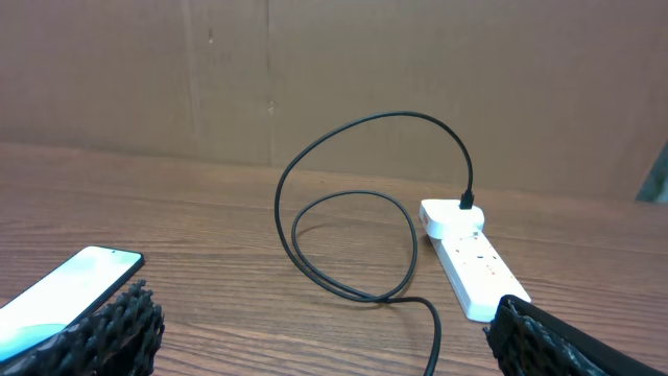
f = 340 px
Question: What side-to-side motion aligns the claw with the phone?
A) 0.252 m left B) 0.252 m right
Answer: A) 0.252 m left

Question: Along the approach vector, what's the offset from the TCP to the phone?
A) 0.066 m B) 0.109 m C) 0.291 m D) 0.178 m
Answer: D) 0.178 m

